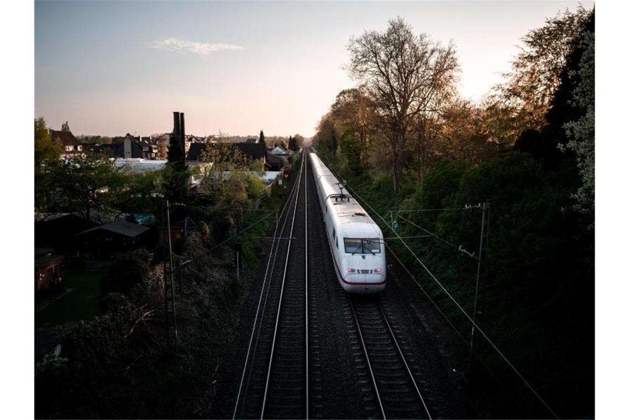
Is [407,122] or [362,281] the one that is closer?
[362,281]

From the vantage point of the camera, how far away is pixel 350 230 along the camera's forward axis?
17188 millimetres

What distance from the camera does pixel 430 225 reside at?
2162 cm

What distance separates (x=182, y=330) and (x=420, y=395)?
8614 mm

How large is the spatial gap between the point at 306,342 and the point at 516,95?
19.8m

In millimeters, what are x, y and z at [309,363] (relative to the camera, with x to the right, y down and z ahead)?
(-186, 4946, 12125)

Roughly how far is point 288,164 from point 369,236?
54881 mm

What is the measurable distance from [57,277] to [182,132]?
79.0 feet

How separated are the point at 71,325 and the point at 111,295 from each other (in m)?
1.41

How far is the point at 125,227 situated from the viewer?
2472 cm

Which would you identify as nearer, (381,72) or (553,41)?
(553,41)

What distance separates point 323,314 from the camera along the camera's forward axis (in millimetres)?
15594

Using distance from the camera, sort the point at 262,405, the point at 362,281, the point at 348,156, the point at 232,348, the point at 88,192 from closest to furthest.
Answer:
the point at 262,405 → the point at 232,348 → the point at 362,281 → the point at 88,192 → the point at 348,156

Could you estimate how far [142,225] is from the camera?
26266 millimetres

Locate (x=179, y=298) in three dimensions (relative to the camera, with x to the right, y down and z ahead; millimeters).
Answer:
(-5673, 3724, 15844)

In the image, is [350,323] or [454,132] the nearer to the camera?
[350,323]

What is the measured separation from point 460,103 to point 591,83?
19.5 m

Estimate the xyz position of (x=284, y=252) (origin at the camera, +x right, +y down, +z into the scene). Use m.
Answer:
(-1.95, 2.69, 24.05)

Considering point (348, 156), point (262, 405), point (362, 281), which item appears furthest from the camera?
point (348, 156)

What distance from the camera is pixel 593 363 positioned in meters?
9.85

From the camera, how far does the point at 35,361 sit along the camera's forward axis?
1018 centimetres

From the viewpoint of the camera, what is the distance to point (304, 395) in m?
10.6

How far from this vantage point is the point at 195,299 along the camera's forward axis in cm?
1605
